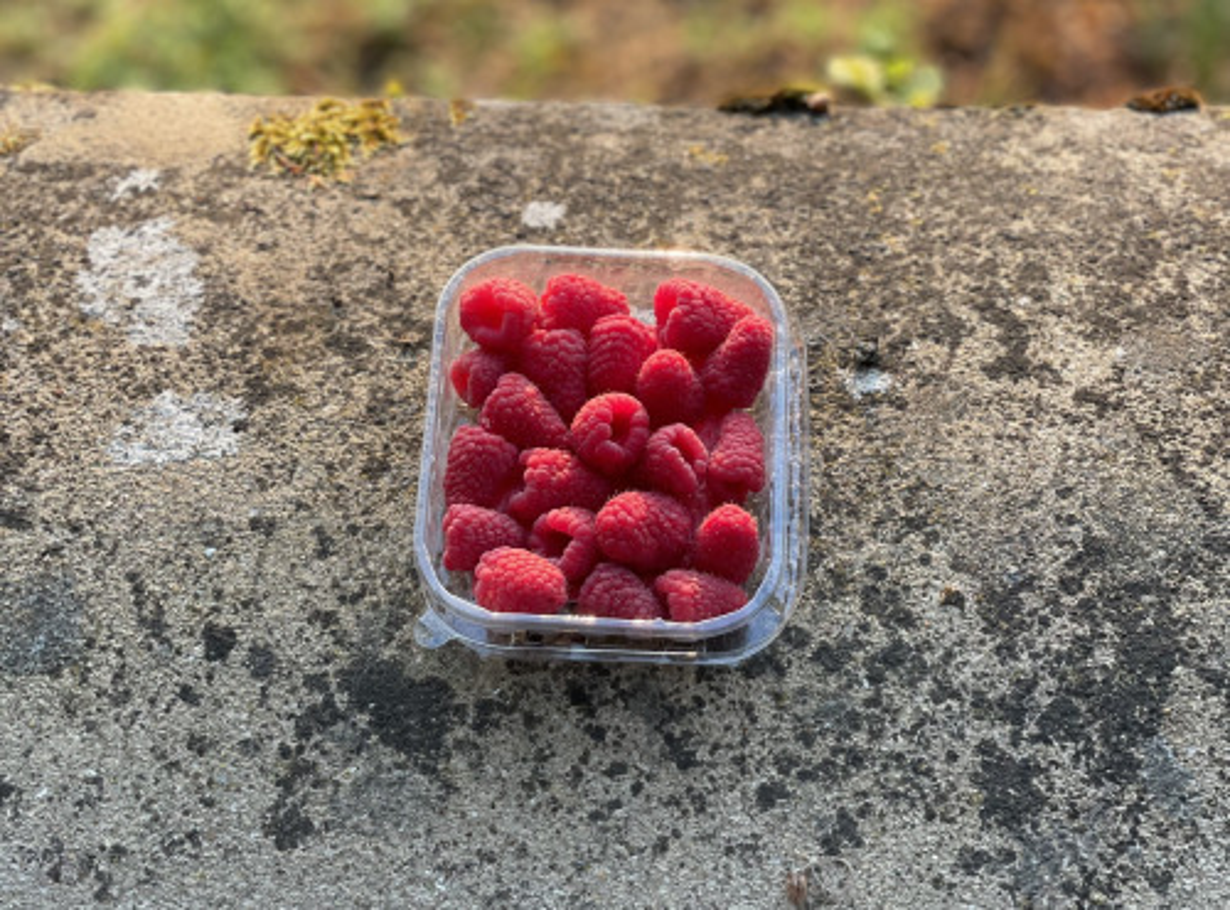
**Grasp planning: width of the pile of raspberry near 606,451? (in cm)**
9.7

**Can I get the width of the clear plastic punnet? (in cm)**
11.5

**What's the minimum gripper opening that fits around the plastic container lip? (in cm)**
11.7

